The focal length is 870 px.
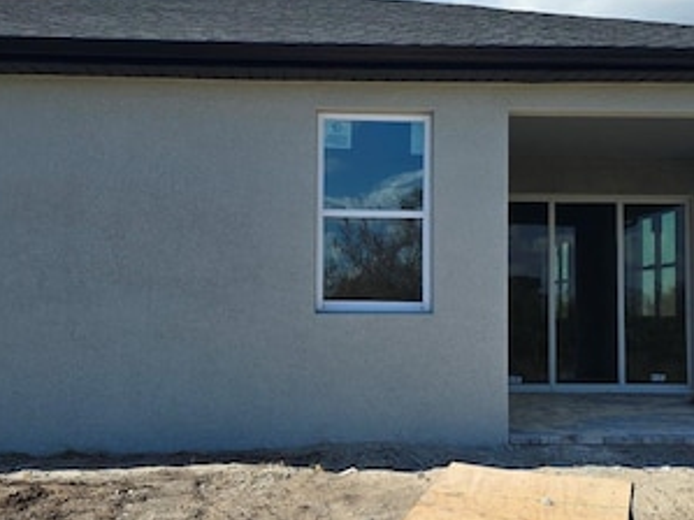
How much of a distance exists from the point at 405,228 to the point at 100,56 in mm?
2810

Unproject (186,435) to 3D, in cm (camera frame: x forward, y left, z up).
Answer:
(708, 131, -143)

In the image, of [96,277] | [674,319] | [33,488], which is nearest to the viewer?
[33,488]

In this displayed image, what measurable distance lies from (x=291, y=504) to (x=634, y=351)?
24.1ft

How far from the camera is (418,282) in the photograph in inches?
292

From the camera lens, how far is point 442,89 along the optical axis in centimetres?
730

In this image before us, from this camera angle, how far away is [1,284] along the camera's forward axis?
7032 mm

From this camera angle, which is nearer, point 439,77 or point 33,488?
point 33,488

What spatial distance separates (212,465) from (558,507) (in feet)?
8.39

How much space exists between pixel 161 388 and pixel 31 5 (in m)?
4.49

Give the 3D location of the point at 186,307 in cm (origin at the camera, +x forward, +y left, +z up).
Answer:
(715, 132, -39)

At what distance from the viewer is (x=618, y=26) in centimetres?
882

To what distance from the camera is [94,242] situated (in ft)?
23.3

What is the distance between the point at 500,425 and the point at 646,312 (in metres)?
5.23

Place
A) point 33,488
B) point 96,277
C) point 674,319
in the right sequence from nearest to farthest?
point 33,488
point 96,277
point 674,319

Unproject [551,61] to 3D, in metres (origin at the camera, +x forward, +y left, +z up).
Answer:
(6.95, -1.60, 1.55)

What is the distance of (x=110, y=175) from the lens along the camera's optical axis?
7.15 metres

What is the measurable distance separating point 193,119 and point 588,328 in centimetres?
664

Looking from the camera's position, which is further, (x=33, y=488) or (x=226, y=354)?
(x=226, y=354)

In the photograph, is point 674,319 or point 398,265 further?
point 674,319

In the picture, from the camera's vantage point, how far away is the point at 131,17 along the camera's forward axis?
8.32 metres

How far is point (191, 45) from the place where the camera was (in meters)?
6.76

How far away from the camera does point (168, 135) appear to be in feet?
23.6
